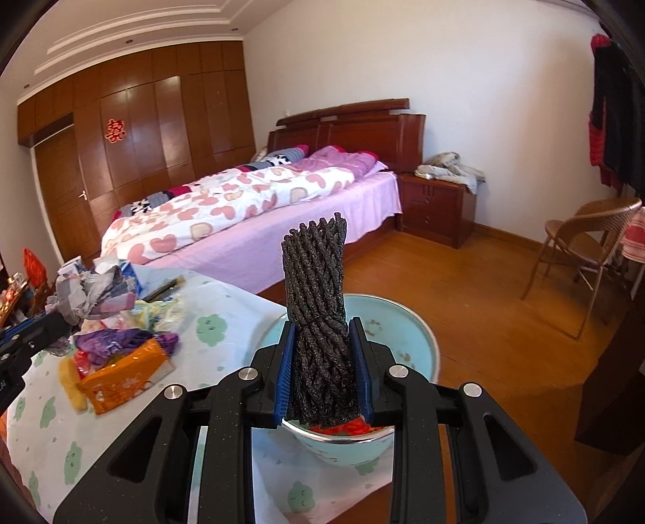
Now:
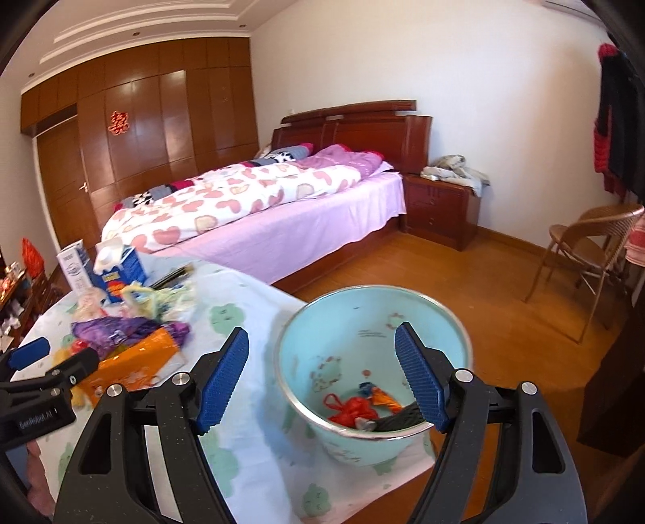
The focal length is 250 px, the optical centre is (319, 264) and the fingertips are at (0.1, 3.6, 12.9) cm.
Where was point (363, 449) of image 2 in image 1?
[337, 451]
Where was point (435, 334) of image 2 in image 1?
[408, 339]
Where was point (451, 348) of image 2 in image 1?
[422, 352]
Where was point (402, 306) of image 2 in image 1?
[377, 313]
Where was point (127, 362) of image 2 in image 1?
[123, 369]
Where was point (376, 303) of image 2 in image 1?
[353, 310]
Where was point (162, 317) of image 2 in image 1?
[154, 327]
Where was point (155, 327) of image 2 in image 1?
[148, 337]
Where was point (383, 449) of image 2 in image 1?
[360, 451]
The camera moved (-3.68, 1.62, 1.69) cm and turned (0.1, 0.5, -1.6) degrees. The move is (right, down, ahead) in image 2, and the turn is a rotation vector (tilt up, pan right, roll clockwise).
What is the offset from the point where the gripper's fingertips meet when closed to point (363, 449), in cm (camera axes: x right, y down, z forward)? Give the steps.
In image 1: (337, 451)
Lens distortion: too large to triangulate
Depth ≈ 19.9 cm
Right of the camera ≈ 4.5 cm
Down from the camera ≈ 18.8 cm
Offset = (right, down, depth) − fingertips = (4.5, 18.8, 19.9) − (0.1, 3.6, 12.9) = (4.4, 15.2, 7.0) cm
Between the fingers? no
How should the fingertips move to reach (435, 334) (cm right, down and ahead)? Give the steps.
In image 1: (408, 339)
Lens distortion: too large to triangulate
Depth ≈ 30.2 cm
Right of the camera ≈ 15.7 cm
Down from the camera ≈ 9.4 cm
Offset = (right, down, depth) − fingertips = (15.7, 9.4, 30.2) − (0.1, 3.6, 12.9) = (15.6, 5.8, 17.3) cm
Between the fingers? no
